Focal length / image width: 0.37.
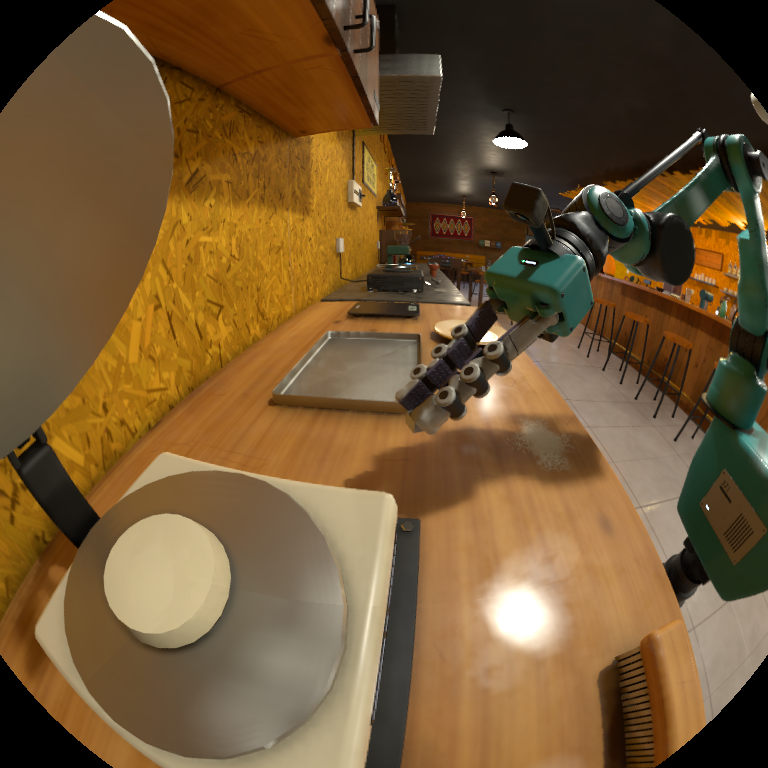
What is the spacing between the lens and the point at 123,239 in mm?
75

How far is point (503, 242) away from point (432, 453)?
407.49 inches

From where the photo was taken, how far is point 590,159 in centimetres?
213.4

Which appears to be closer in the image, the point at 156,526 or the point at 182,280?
the point at 156,526

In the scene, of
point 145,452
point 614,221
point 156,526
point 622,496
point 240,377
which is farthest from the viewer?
point 240,377

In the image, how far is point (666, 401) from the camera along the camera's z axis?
2013 mm

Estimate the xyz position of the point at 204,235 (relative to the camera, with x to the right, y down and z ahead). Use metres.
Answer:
(-0.341, -0.282, 0.411)

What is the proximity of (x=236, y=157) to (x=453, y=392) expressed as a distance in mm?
676

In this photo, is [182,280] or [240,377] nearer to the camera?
[182,280]

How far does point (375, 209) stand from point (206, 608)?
9.372 feet

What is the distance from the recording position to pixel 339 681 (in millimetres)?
72

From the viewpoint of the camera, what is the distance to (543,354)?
3.047 m

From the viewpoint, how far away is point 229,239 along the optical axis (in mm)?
491

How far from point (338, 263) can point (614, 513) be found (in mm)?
1444

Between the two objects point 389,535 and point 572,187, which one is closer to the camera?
point 389,535

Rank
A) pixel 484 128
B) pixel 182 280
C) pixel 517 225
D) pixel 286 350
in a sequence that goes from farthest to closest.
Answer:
pixel 517 225, pixel 484 128, pixel 286 350, pixel 182 280

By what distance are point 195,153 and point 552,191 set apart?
658.0 cm

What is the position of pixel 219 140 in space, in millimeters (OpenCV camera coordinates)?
(-336, -497, 354)

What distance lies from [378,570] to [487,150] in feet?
15.097

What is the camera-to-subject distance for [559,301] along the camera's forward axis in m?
0.167

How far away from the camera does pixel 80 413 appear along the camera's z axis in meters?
0.205

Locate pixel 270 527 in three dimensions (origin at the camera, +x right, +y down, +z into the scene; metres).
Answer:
(-0.064, 0.081, 0.138)

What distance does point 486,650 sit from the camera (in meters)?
0.122
